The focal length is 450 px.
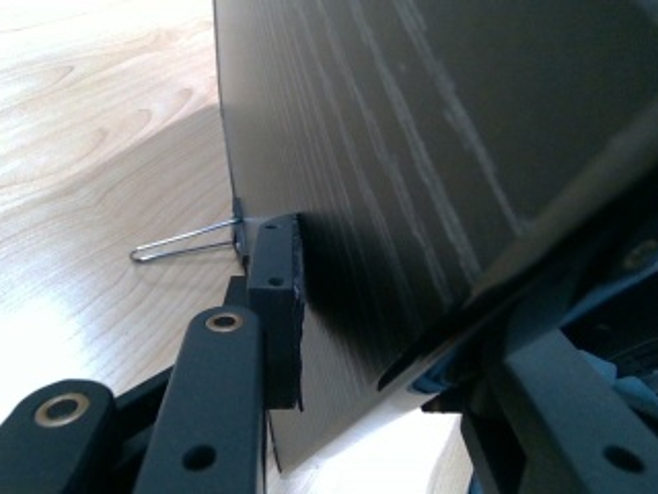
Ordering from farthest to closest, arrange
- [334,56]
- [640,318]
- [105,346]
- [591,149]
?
[640,318] → [105,346] → [334,56] → [591,149]

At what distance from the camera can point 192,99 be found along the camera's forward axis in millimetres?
367

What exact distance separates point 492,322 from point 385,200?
2.6cm

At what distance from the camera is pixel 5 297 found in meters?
0.226

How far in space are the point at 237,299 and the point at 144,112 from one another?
29.6cm

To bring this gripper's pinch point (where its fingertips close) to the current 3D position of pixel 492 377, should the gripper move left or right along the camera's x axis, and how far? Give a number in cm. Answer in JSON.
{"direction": "right", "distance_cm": 2.2}

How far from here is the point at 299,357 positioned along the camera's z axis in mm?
92

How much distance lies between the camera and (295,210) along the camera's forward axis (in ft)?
0.471

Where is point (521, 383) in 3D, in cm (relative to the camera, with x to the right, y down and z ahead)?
(2.6, 1.9, 6.3)

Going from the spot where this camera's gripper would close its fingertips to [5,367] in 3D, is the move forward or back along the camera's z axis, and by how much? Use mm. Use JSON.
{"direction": "forward", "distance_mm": 98}

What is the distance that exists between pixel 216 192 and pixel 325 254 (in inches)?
9.67

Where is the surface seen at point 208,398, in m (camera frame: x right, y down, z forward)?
(-0.016, 0.020, 0.058)

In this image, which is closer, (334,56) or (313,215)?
(334,56)

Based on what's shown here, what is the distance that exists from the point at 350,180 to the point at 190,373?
45 millimetres

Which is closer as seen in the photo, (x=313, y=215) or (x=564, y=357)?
(x=564, y=357)

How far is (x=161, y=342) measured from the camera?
0.254m

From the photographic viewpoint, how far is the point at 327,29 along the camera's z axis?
3.58 inches

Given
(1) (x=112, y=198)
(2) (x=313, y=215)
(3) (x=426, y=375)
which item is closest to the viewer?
(3) (x=426, y=375)

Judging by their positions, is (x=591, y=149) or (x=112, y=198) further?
(x=112, y=198)

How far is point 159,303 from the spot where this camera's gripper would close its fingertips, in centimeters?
18.7

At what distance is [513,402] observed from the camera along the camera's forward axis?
6.4cm

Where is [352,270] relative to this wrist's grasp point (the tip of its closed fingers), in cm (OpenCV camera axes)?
(0.2, -0.2, -2.6)

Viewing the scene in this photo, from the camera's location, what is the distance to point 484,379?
0.071m

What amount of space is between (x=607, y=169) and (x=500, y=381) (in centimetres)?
3.9

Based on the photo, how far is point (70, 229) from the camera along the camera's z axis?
0.262 meters

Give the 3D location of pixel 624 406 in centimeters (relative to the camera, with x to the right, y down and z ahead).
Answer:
(3.8, 2.0, 5.9)

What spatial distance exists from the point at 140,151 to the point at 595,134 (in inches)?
12.84
